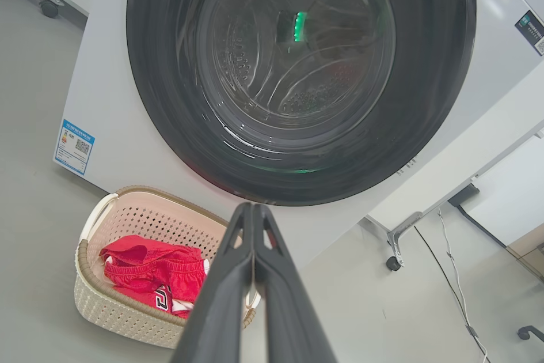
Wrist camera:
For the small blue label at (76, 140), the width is 65 mm.
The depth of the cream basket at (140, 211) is 511 mm.
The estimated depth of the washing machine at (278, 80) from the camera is 465 mm.
